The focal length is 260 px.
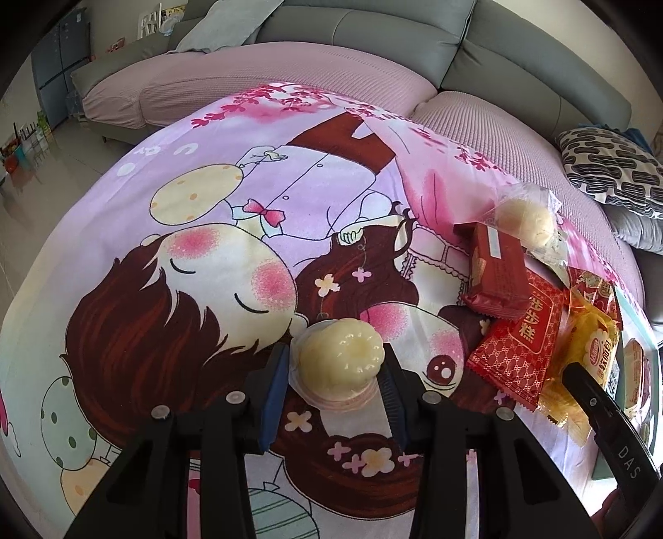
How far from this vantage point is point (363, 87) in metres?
0.373

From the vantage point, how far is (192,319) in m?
0.118

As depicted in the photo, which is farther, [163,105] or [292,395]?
[163,105]

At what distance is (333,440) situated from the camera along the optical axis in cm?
10.6

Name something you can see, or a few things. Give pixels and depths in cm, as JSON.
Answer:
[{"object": "pink cartoon-printed cloth", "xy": [206, 186], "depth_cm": 15.2}, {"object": "pale jelly cup", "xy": [339, 358], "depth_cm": 8.8}]

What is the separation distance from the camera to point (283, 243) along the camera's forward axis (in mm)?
146

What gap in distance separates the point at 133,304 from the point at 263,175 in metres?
0.120

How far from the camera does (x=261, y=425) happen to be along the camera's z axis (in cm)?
6.6

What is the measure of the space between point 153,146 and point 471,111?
0.583 m

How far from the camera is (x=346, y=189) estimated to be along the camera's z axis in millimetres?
170

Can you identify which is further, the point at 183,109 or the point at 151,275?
the point at 183,109

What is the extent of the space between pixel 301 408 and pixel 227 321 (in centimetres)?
5.7

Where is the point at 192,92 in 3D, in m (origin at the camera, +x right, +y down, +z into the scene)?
(-0.323, -0.449, 0.399)

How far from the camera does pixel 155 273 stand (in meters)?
0.122

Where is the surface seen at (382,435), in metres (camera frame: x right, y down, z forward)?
(0.026, 0.075, 0.110)

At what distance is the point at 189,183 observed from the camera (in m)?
0.152

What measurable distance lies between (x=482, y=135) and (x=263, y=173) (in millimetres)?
391

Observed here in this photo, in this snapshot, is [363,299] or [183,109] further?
[183,109]
